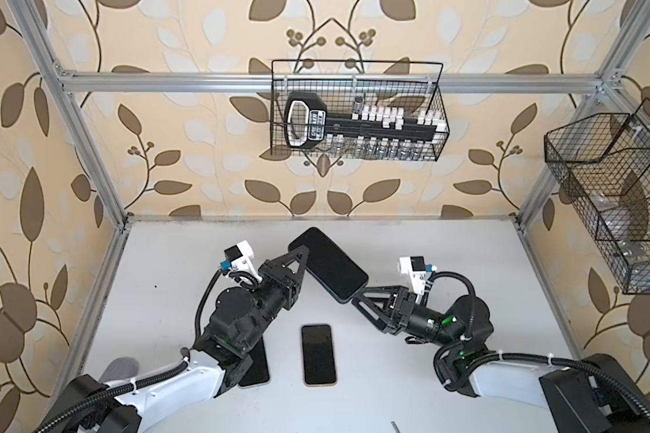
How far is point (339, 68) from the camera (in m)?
0.92
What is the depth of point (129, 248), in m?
1.18
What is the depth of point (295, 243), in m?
0.77
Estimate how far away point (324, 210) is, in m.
1.26
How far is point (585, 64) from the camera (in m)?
0.91
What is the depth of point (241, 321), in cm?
61.6
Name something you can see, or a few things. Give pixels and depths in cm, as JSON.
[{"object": "black socket set holder", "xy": [380, 128], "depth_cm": 83.5}, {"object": "middle phone in pink case", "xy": [319, 356], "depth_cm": 94.7}]
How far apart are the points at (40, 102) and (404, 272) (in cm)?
84.0
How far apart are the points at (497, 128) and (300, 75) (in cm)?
50.3
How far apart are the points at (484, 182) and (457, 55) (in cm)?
38.2
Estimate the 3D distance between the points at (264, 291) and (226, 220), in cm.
57.9
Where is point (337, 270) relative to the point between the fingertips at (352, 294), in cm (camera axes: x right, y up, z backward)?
-3.1, 4.4, 2.1
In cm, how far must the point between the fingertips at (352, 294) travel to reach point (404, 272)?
10.3
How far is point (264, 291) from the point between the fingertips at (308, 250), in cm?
12.0
